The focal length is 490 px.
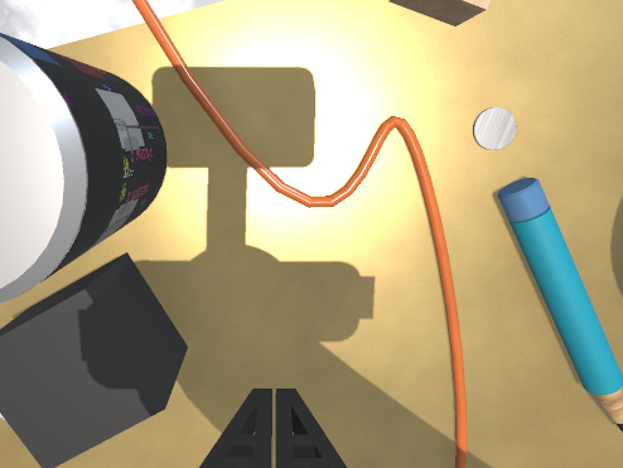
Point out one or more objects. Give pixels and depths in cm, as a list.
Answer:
- cube [82,363]: 18.2 cm
- coin [494,128]: 23.2 cm
- marker [564,294]: 23.5 cm

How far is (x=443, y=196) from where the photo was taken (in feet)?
0.783

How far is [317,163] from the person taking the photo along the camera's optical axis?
9.06 inches

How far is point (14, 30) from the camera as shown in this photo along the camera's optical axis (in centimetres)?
20.7

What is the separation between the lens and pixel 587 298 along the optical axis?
238mm

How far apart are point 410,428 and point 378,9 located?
0.206m

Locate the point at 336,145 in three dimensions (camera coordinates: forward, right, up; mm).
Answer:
(229, 11, 41)

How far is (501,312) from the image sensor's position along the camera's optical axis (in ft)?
0.832

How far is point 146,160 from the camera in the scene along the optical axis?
181 mm

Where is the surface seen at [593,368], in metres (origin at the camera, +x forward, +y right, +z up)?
(0.245, 0.133, -0.064)

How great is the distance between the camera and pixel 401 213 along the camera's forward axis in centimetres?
23.9

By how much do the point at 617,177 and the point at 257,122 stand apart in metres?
0.171

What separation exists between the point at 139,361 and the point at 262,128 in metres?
0.114

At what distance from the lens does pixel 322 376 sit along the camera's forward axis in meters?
0.253
